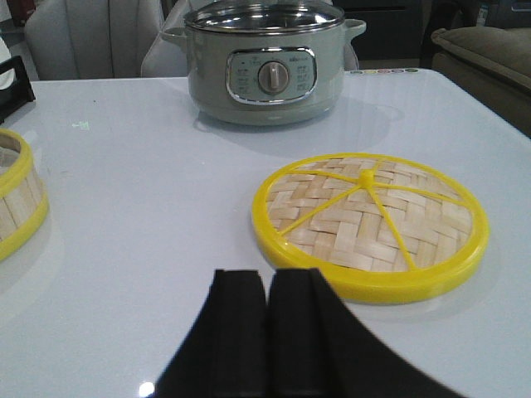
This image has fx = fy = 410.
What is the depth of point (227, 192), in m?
0.461
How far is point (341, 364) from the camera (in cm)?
7.3
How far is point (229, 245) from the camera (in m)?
0.383
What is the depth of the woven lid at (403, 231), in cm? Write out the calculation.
Real size ≈ 20.5 cm
Edge pixels: (252, 216), (487, 240)
Size in the image = √((487 - 252)² + (240 - 216)²) = 236 px
Depth = focal length × real size / size in the image = 410 × 20.5 / 236 = 35.6 cm
